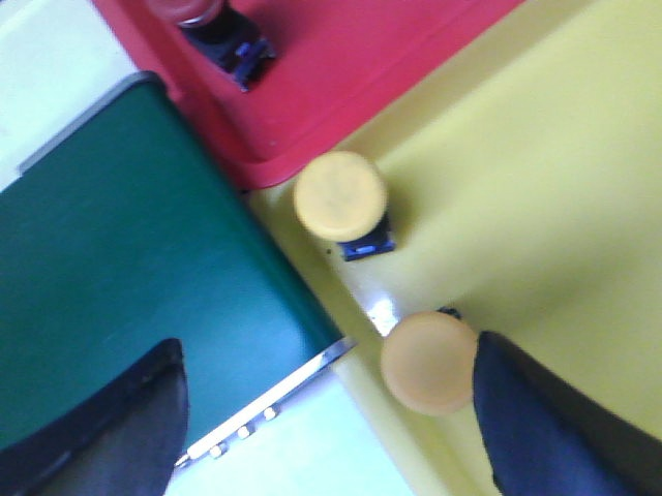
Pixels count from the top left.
**Question:** What's the camera depth reading for the red plastic tray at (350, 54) in millimeters?
**Answer:** 295 mm.

**Question:** Tool tip moves 80 mm along its heading. Still short of the yellow button at (341, 195) afterwards? Yes or no?
**Answer:** Yes.

**Question:** Exercise: find the lateral displacement from the fingertips to the yellow button at (341, 195). In millimeters, please.
**Answer:** Right: 2 mm.

**Question:** Where is the red plastic tray left-right relative to the gripper fingers, and how far in millimeters?
**Answer:** Right: 8 mm.

